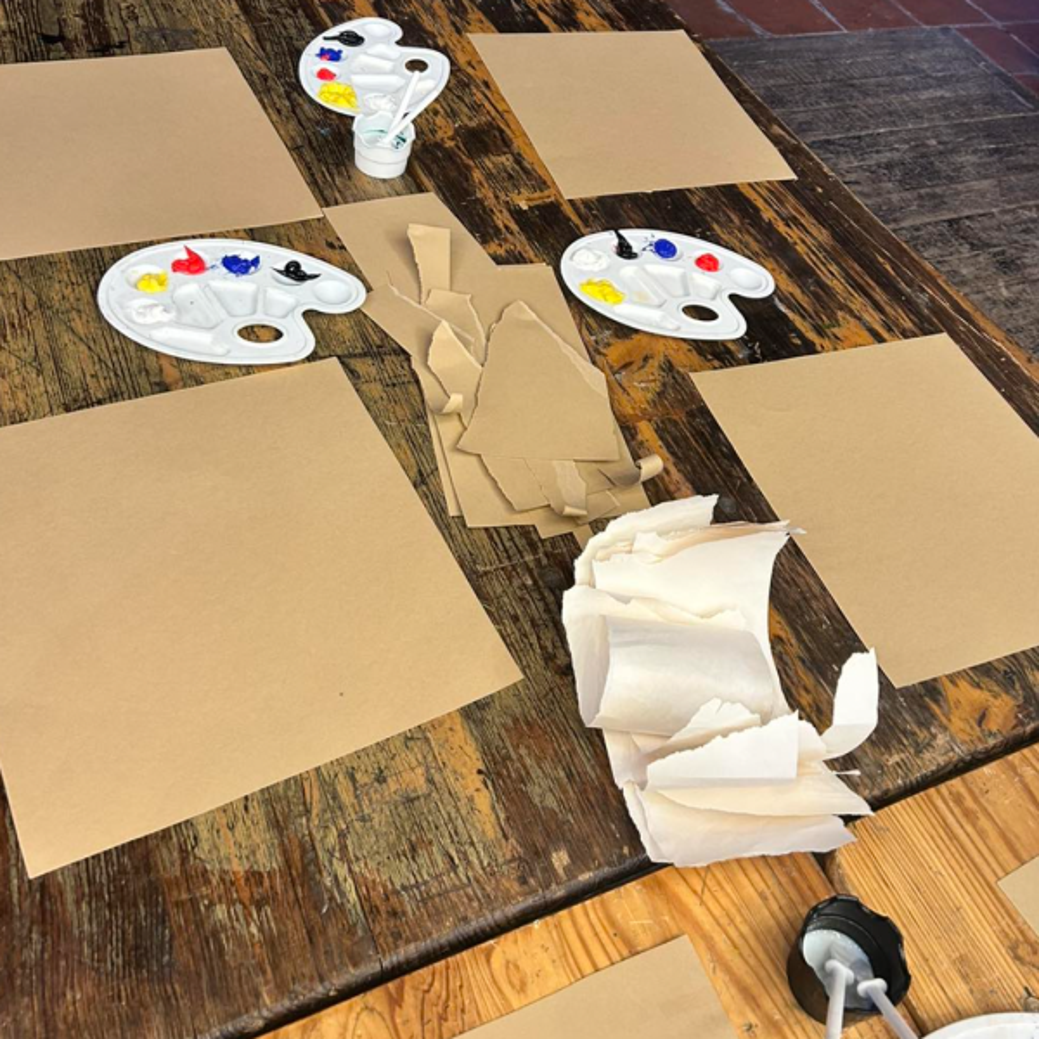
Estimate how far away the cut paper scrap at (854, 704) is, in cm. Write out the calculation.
Endpoints: (871, 649), (839, 757)
Actual size ≈ 7.6 cm
Size in pixels = √((871 - 839)² + (757 - 649)²) = 113 px
Focal length ≈ 1040 px
Depth = focal length · actual size / size in pixels = 1040 · 7.6 / 113 = 69.9 cm
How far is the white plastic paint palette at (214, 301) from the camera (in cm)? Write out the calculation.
Endpoints: (96, 301), (365, 301)
Actual size ≈ 25.2 cm
Size in pixels = 365 - 96 = 269 px
Depth = focal length · actual size / size in pixels = 1040 · 25.2 / 269 = 97.4 cm
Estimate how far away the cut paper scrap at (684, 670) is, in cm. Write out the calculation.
Endpoints: (605, 674), (777, 689)
Actual size ≈ 12.0 cm
Size in pixels = √((777 - 605)² + (689 - 674)²) = 173 px
Depth = focal length · actual size / size in pixels = 1040 · 12.0 / 173 = 72.1 cm
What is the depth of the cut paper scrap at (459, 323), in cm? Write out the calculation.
Endpoints: (427, 295), (485, 356)
Actual size ≈ 8.2 cm
Size in pixels = √((485 - 427)² + (356 - 295)²) = 84 px
Depth = focal length · actual size / size in pixels = 1040 · 8.2 / 84 = 101.5 cm
